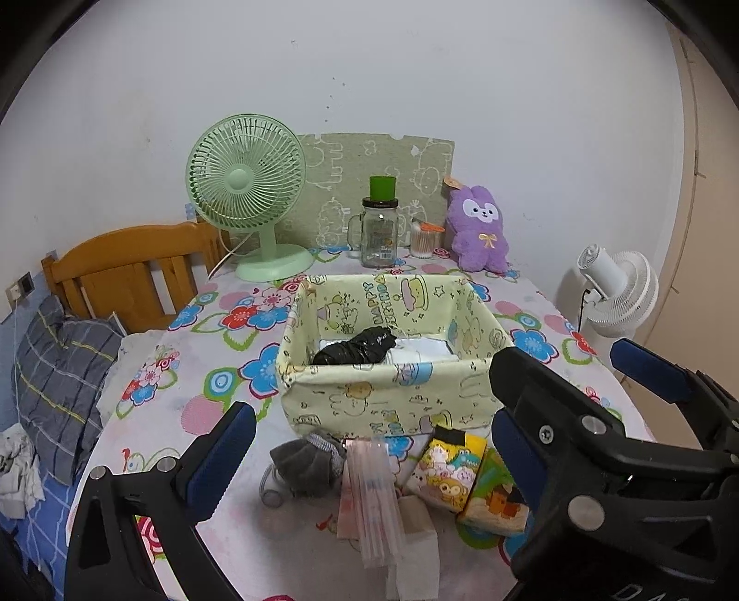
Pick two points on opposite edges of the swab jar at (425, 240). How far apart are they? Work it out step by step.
True span ~ 7.3 cm
Edges: (410, 236), (441, 244)
Apparent span = sqrt((441 - 410)**2 + (244 - 236)**2) = 32 px
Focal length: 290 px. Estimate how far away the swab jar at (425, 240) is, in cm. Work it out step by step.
Depth = focal length * true span / apparent span = 290 * 7.3 / 32 = 66.2 cm
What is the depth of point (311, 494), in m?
0.185
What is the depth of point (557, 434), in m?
0.055
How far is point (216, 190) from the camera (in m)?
0.384
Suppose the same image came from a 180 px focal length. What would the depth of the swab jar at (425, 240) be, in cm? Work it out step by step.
Depth = focal length * true span / apparent span = 180 * 7.3 / 32 = 41.1 cm
